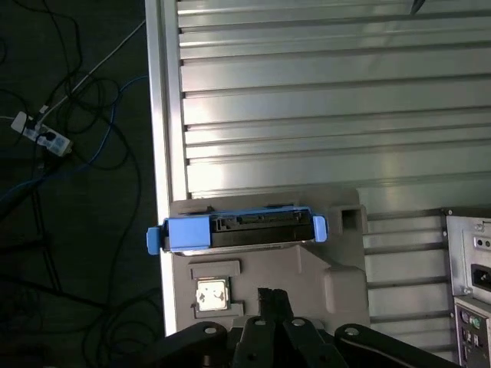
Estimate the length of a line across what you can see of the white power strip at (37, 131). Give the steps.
Real size ≈ 22.9 cm
Edge pixels: (14, 118), (70, 151)
Apparent size = √((70 - 14)² + (151 - 118)²) = 65 px
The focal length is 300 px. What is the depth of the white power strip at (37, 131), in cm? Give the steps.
Distance = focal length · real size / apparent size = 300 · 22.9 / 65 = 105.7 cm
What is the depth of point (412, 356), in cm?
9.2
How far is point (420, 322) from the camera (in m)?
0.348
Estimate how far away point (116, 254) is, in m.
1.130
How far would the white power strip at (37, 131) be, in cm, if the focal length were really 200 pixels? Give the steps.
Distance = focal length · real size / apparent size = 200 · 22.9 / 65 = 70.5 cm
